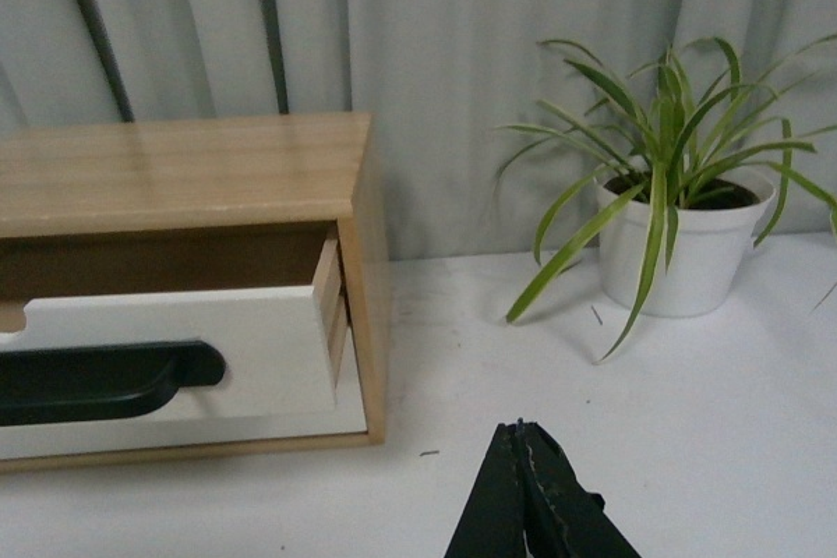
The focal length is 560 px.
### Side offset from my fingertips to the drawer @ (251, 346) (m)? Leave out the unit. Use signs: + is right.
-0.110

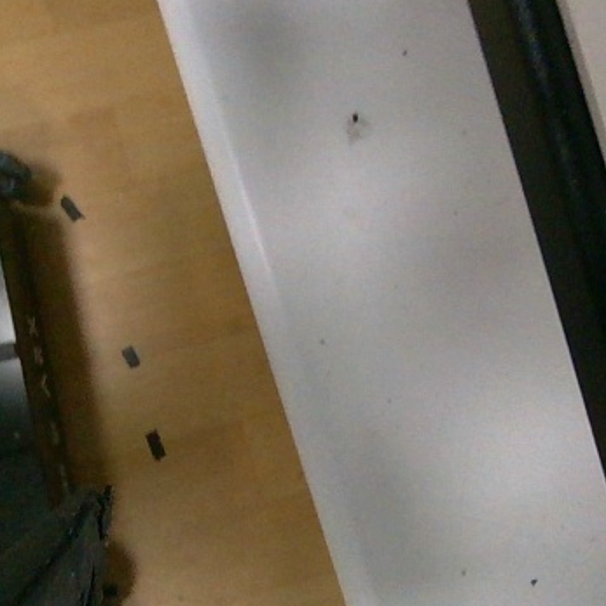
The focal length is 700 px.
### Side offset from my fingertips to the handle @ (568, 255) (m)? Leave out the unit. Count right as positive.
0.026

